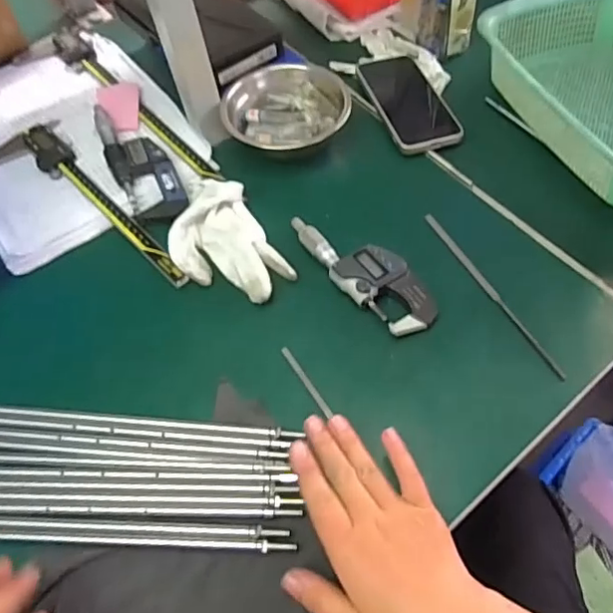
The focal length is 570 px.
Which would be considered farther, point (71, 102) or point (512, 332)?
point (71, 102)

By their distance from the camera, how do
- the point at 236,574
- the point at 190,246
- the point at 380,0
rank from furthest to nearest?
the point at 380,0
the point at 190,246
the point at 236,574

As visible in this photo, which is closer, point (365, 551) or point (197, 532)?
point (365, 551)

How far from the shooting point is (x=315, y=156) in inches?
23.84

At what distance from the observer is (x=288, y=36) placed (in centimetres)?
70.8

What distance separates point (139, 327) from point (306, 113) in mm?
265

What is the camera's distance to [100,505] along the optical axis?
0.426 meters

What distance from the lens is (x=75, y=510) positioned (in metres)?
0.426

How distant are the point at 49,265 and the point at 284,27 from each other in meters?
0.407

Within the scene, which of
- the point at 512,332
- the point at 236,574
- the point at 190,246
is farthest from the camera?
the point at 190,246

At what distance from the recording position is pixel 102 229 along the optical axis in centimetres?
56.7

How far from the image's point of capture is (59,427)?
465 millimetres

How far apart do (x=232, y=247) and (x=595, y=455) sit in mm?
618

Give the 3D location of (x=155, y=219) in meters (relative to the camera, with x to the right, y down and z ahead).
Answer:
(-0.137, -0.086, 0.562)

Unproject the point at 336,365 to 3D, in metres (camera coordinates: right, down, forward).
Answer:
(0.029, 0.045, 0.465)

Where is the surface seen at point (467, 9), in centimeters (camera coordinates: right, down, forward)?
(18.7, -34.1, 60.4)

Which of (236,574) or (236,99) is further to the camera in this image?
(236,99)

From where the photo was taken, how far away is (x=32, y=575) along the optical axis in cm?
37.4

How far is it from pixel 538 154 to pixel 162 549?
48.2 cm

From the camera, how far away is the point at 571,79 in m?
0.608

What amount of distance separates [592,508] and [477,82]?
67.7 cm

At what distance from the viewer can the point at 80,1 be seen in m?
0.736

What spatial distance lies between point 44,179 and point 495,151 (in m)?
0.461
